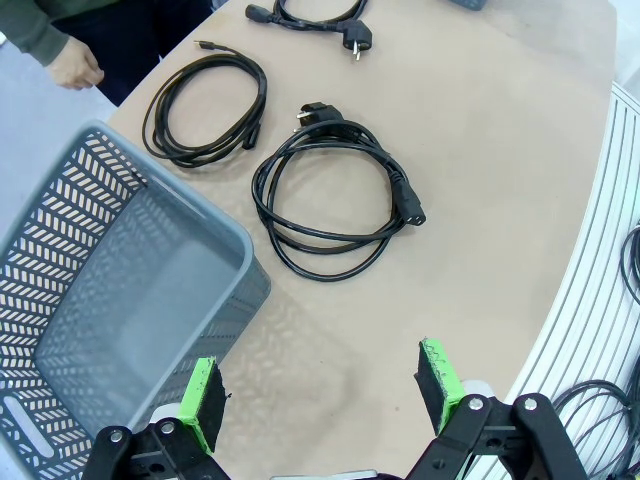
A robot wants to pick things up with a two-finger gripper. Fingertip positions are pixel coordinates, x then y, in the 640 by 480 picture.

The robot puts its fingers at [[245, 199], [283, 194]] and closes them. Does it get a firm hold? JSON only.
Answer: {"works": false, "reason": "blocked"}

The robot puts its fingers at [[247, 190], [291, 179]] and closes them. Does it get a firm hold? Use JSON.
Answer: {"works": true}

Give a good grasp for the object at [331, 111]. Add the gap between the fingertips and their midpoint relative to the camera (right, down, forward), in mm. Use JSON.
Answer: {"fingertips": [[321, 168], [359, 117]], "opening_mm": 78, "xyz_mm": [16, -126, 376]}

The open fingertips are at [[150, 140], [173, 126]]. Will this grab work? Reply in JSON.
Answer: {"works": true}

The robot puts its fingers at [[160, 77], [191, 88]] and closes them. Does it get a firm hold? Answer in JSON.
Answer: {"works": true}

